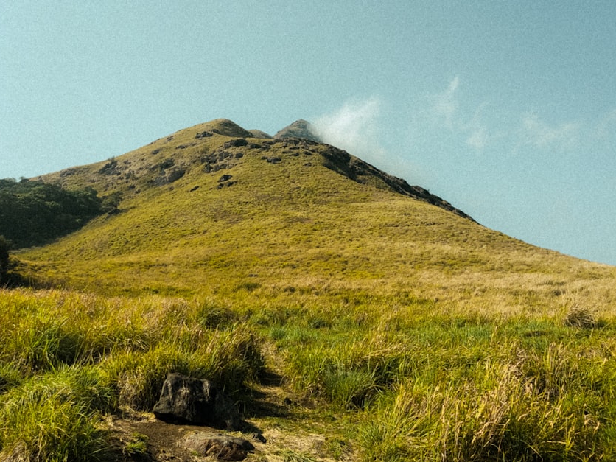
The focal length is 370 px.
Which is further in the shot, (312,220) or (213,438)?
(312,220)

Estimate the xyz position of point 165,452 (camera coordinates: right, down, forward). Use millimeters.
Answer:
(-1314, 2034, 3357)

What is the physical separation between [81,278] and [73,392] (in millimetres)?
41333

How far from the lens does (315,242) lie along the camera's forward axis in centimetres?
5603

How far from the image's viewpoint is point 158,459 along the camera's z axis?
3.23 metres

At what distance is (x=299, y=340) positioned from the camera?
8266 millimetres

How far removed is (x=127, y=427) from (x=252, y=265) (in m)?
41.8

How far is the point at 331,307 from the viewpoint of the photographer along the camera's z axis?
14211 millimetres

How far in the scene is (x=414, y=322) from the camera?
1100 centimetres

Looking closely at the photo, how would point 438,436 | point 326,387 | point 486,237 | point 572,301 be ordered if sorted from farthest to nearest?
point 486,237
point 572,301
point 326,387
point 438,436

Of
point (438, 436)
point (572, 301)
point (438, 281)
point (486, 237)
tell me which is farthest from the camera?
point (486, 237)

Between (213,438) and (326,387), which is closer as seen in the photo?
(213,438)

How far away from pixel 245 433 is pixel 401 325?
7.30 meters

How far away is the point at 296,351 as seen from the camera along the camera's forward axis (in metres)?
6.61

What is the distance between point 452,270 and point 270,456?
1553 inches

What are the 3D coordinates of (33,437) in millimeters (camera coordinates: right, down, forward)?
(-2111, 1587, 2749)

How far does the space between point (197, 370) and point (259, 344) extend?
8.72 ft

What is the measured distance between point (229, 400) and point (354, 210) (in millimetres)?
72458

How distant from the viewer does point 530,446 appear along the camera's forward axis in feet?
10.5

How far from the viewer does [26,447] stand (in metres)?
2.72

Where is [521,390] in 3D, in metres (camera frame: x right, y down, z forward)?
(2.23, 1.68, 4.05)

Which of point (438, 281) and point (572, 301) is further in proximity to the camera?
point (438, 281)

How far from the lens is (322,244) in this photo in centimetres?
5514
